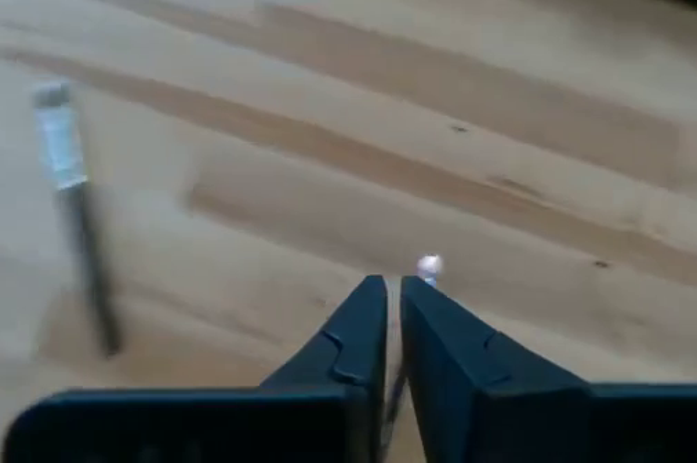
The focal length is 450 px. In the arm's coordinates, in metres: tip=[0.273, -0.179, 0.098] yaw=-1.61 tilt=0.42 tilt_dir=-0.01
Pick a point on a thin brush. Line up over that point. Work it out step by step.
Thin brush: at (427, 266)
Going straight down, the gripper lands at: (380, 267)
Error right in the picture ~ 0.023 m
Error up in the picture ~ 0.001 m
Picture right, in the arm's axes = (cos(yaw), sin(yaw)) = (cos(-1.61), sin(-1.61)) = (-0.039, -0.999)
Picture up, in the arm's axes = (-sin(yaw), cos(yaw)) = (0.999, -0.039)
Move = error right * picture right + error up * picture up = 0.023 * (-0.039, -0.999) + 0.001 * (0.999, -0.039) = (0.000, -0.023) m
Target = tip + move = (0.273, -0.179) + (0.000, -0.023) = (0.273, -0.202) m
Length of the move = sqrt(0.000**2 + (-0.023)**2) = 0.023 m
Lined up before moving (within 0.02 m)? 0.023 >= 0.02, so no
